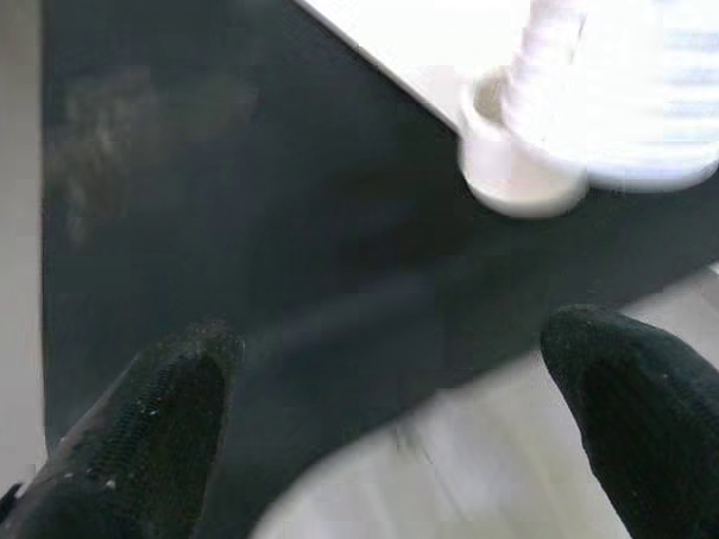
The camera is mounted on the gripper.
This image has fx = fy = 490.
Give me the range from the camera to the point at (674, 126). (in metres) Answer in JSON. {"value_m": 0.137}
Please estimate how far the point at (668, 437) lies from the point at (674, 126). (in metres) Answer in JSON. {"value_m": 0.107}
What is the depth value of the point at (598, 470) (metres)? Answer in JSON. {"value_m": 0.081}
How far from the camera would you say the point at (667, 30) is (metres)? Answer in JSON. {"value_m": 0.128}
